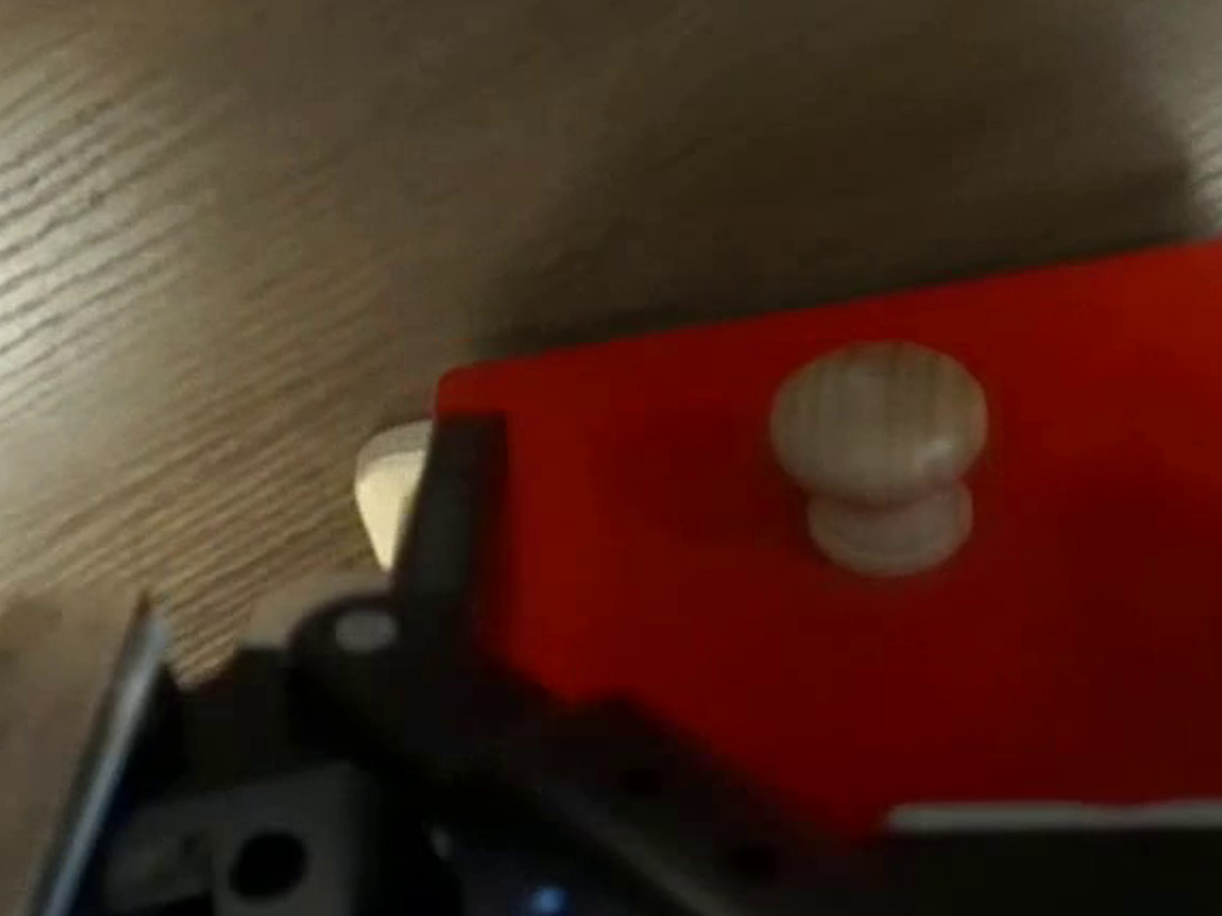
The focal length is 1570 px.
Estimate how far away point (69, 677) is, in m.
0.10
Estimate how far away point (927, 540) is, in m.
0.17
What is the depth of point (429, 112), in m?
0.21
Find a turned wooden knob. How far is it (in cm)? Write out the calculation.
Position in the image: (882, 426)
Endpoints: (878, 343), (878, 574)
Span in the image = 574 − 343 = 231 px
Physical span ≈ 2.8 cm
Distance = focal length × physical span ÷ span in the image = 1570 × 2.8 ÷ 231 = 19.0 cm
